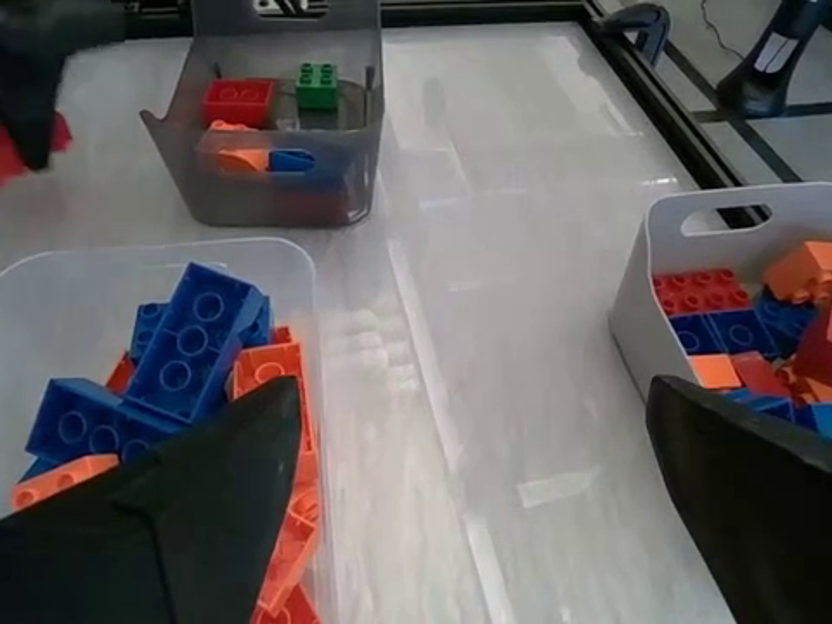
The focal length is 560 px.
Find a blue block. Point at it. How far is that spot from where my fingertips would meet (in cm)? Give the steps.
Where the fingertips would meet: at (472, 409), depth ≈ 10.9 cm
Blue block: at (741, 331), depth ≈ 32.1 cm
Forward = object depth - fingertip depth = 32.1 - 10.9 = 21.2 cm
Right of the fingertips ≈ 17.5 cm
Down from the fingertips ≈ -0.8 cm
Total distance = sqrt(forward^2 + right^2 + down^2) = sqrt(21.2^2 + 17.5^2 + (-0.8)^2) = 27.5 cm
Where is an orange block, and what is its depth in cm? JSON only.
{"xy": [819, 269], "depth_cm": 30.6}
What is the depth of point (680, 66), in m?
2.220
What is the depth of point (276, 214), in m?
0.376
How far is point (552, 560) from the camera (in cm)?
26.4
